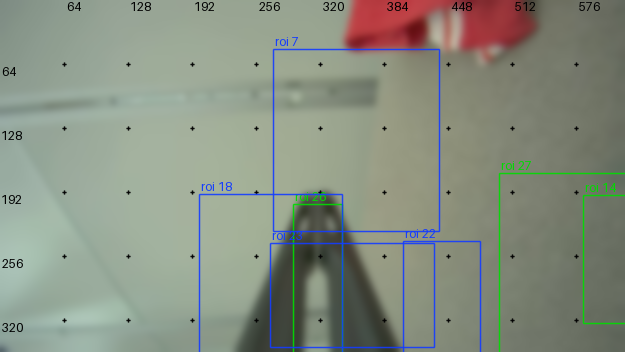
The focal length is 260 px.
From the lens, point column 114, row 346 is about 111.6 centimetres away.
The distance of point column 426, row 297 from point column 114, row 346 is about 150.2 centimetres.
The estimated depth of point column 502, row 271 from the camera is 15.7 centimetres.
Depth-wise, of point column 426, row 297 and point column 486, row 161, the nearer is point column 486, row 161.
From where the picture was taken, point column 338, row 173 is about 79.9 centimetres away.
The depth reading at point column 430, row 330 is 24.4 centimetres.
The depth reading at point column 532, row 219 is 13.6 centimetres.
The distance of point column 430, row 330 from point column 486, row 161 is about 17.6 centimetres.
